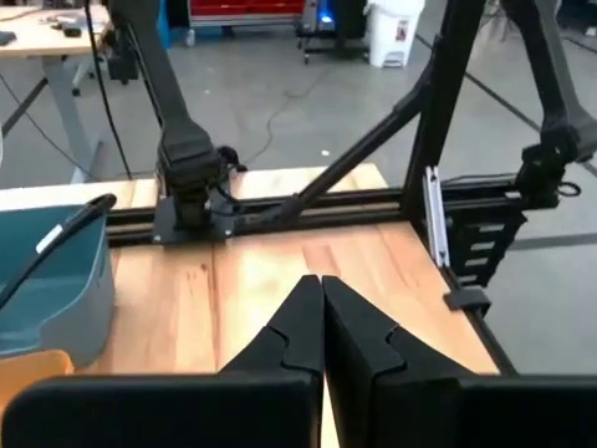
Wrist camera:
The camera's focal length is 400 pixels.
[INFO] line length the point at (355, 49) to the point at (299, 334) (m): 4.26
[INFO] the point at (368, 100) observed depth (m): 3.22
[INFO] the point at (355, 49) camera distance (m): 3.93
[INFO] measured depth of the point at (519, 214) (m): 0.72
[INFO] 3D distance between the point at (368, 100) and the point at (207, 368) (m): 3.06
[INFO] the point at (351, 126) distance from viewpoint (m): 2.89
